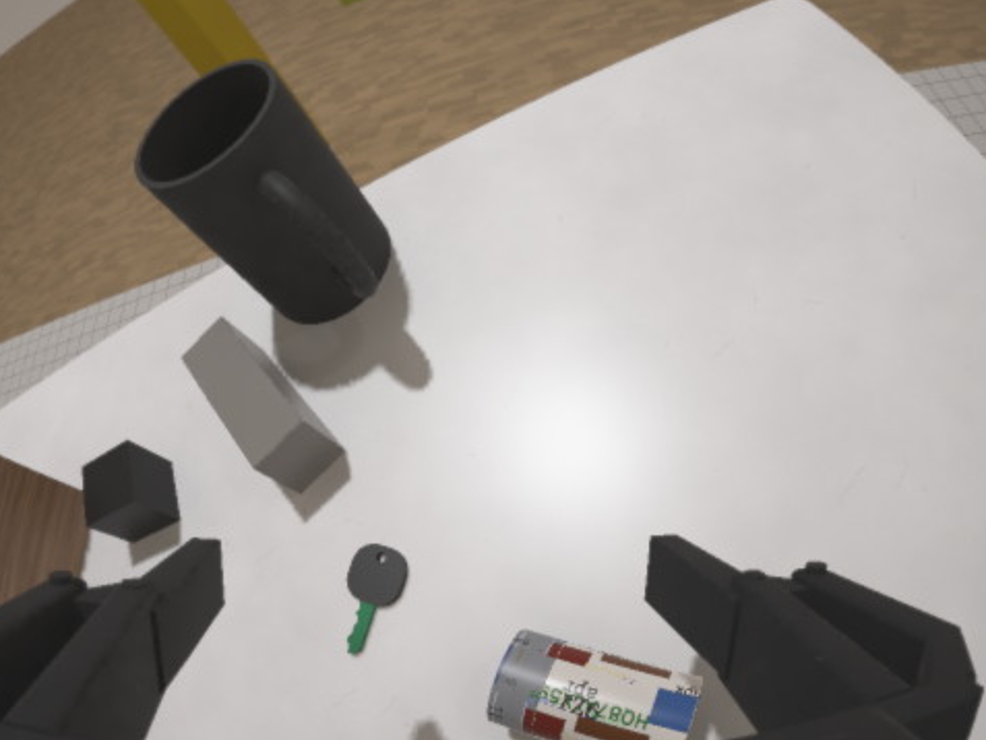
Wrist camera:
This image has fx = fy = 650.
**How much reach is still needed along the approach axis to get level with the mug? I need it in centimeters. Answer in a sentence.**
The approach depth from the fingertips to the mug is about 8.8 centimeters.

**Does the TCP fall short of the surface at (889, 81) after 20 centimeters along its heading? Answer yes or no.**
no

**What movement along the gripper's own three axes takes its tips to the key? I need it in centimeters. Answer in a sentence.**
In gripper coordinates, the offset from the fingertips to the key is 1.9 centimeters left, 3.8 centimeters down and 9.5 centimeters forward.

